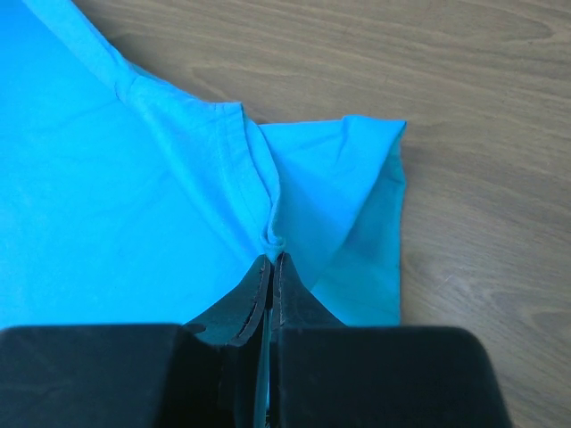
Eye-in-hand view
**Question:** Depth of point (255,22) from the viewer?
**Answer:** 28.1cm

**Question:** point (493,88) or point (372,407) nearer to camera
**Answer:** point (372,407)

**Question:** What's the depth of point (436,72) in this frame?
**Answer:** 23.0cm

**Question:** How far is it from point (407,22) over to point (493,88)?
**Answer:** 7.6cm

